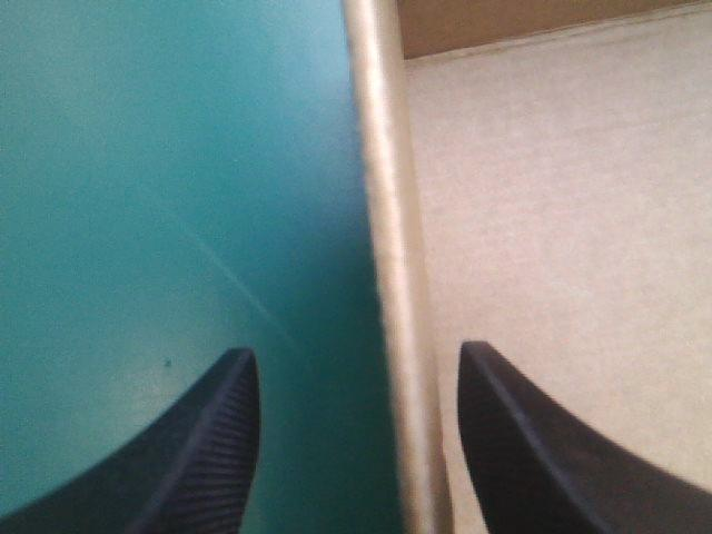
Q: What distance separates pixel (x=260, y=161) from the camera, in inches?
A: Depth: 7.0in.
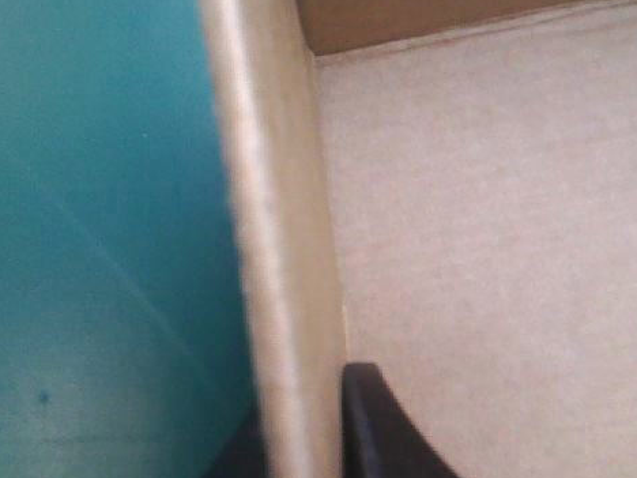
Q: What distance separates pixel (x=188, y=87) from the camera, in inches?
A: Depth: 6.5in.
